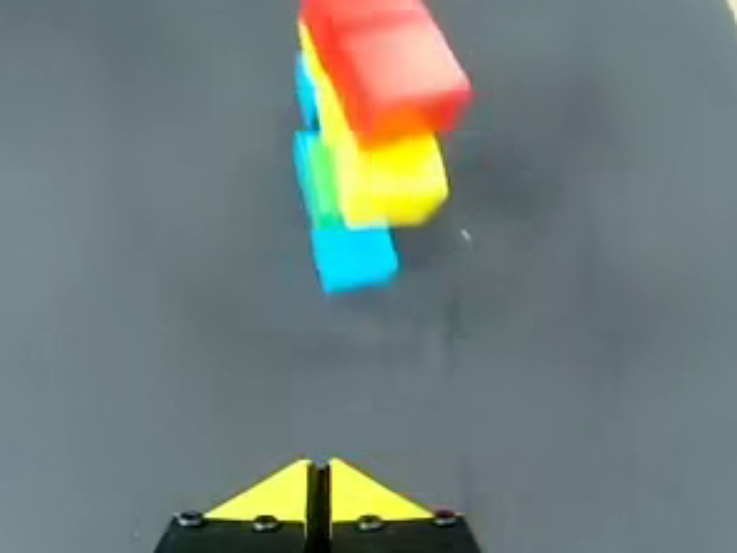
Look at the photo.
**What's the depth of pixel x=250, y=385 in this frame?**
about 0.233m

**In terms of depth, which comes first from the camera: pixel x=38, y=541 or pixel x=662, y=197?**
pixel x=38, y=541

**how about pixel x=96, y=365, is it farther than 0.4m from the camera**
no

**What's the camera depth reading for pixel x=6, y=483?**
about 0.206m

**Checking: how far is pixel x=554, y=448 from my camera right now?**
about 0.245m

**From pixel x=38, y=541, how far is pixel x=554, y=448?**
about 0.263m

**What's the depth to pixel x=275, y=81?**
about 0.263m

